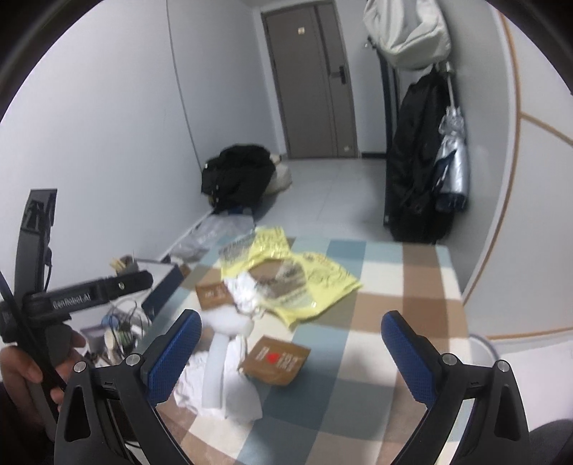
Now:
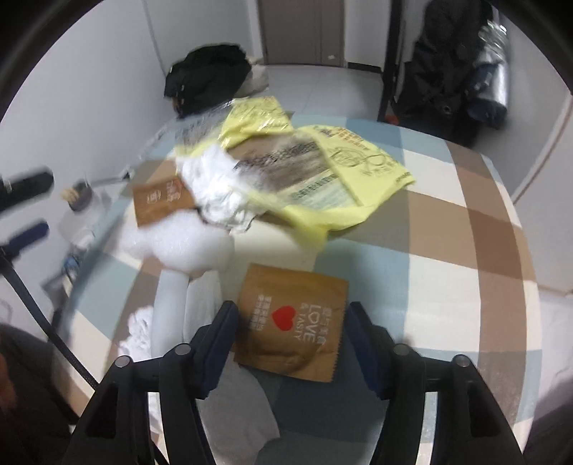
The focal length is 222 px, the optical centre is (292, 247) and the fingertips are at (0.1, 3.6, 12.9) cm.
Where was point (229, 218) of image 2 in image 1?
[251, 311]
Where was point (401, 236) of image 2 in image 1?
[346, 319]
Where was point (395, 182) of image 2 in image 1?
[343, 290]
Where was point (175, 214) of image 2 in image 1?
[222, 305]
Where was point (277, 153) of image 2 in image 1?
[278, 277]
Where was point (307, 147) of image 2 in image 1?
[295, 271]
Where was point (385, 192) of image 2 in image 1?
[335, 297]
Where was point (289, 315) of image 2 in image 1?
[276, 357]
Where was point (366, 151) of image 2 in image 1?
[331, 270]
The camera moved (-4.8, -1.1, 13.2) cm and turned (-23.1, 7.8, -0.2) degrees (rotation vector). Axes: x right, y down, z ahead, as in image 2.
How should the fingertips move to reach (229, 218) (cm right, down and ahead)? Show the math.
Match in image 1: (251, 311)
Lens distortion: small
Corrected for the turn = (251, 311) rotated by (23.1, -7.8, 0.2) degrees = (220, 220)
Parallax in x = 220 - 229 = -9 px, too small to triangulate
Estimated depth ≈ 13.5 cm
Right of the camera ≈ -4.0 cm
Down from the camera ≈ -1.8 cm
Offset = (right, down, depth) - fingertips = (-4.0, -1.8, 13.5) - (0.1, 3.6, 12.9) = (-4.1, -5.4, 0.6) cm
Between the fingers? no
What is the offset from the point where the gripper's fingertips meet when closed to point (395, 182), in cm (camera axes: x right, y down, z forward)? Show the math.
Match in image 1: (343, 290)
Lens distortion: too large to triangulate
Estimated depth ≈ 14.3 cm
Right of the camera ≈ 7.5 cm
Down from the camera ≈ -4.7 cm
Offset = (right, down, depth) - fingertips = (7.5, -4.7, 14.3) - (0.1, 3.6, 12.9) = (7.4, -8.3, 1.4) cm
Between the fingers? no
